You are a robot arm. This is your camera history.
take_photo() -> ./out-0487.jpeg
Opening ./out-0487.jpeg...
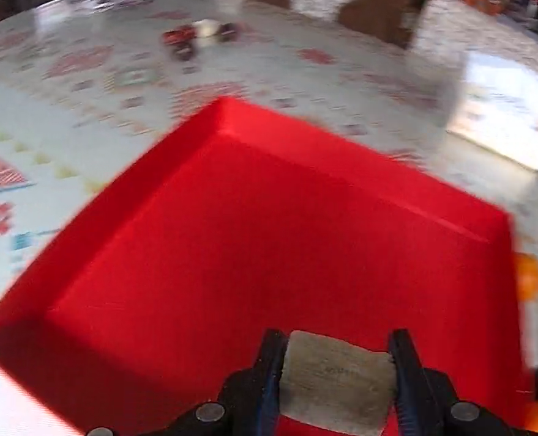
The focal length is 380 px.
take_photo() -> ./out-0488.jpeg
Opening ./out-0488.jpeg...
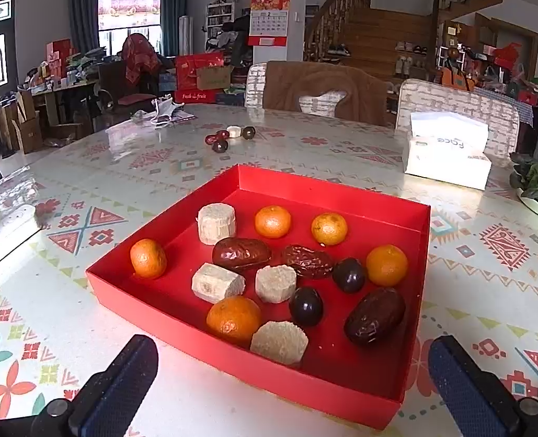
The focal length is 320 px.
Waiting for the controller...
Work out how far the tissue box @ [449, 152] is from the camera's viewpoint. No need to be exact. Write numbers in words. Forty-three centimetres.
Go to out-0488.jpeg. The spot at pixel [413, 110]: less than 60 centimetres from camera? No.
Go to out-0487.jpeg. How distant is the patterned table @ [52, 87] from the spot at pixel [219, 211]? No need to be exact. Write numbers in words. Twenty-five centimetres.
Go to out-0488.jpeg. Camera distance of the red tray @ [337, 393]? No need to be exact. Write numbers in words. Fourteen centimetres.
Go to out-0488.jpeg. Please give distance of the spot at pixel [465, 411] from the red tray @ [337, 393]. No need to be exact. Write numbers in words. Nine centimetres.
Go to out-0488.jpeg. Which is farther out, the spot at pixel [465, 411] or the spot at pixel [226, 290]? The spot at pixel [226, 290].
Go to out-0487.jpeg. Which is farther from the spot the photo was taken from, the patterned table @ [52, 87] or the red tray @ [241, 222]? The patterned table.
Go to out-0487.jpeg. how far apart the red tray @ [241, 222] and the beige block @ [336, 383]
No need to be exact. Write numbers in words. Fourteen centimetres.
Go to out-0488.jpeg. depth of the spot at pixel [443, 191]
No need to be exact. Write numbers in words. Forty-three centimetres.
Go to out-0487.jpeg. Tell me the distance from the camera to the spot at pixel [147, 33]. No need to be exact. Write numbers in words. Forty-five centimetres.
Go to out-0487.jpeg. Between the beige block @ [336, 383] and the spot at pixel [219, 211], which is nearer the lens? The beige block @ [336, 383].
